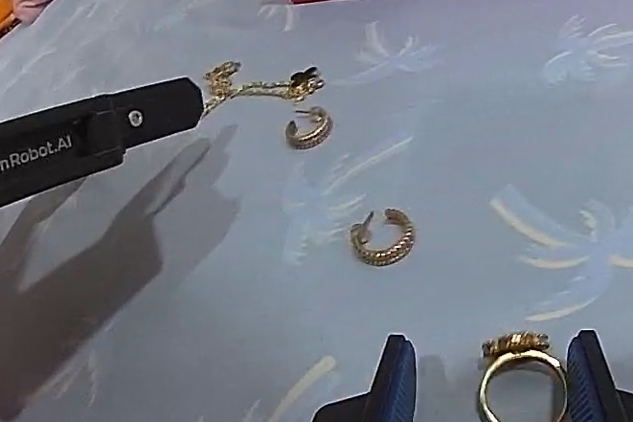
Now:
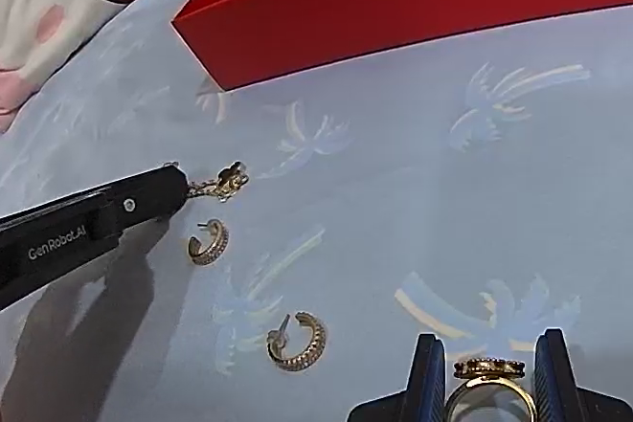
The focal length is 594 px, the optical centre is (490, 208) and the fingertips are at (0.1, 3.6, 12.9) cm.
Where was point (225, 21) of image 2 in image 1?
out of view
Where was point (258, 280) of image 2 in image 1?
[337, 176]
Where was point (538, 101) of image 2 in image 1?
[632, 54]
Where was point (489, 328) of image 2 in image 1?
[591, 241]
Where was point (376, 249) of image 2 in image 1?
[467, 160]
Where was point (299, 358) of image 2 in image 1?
[386, 253]
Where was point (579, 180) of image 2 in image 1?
out of view
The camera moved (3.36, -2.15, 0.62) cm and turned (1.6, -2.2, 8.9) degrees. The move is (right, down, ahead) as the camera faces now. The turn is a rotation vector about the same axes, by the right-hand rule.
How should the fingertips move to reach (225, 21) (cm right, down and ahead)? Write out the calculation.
Same point in image 1: out of view, so can't triangulate
Estimated depth ~ 25.1 cm
Right of the camera ~ -12.5 cm
Down from the camera ~ -8.9 cm
From the fingertips = (right, down, depth) - fingertips = (-12.5, -8.9, 25.1) - (0.1, 3.6, 12.9) = (-12.6, -12.5, 12.2) cm
Between the fingers? no
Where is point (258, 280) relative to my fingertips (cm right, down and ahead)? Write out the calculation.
Same point in image 1: (337, 176)
Lens distortion: too large to triangulate
Estimated depth ~ 18.7 cm
Right of the camera ~ -7.8 cm
Down from the camera ~ 2.4 cm
From the fingertips = (right, down, depth) - fingertips = (-7.8, 2.4, 18.7) - (0.1, 3.6, 12.9) = (-7.9, -1.2, 5.8) cm
Between the fingers? no
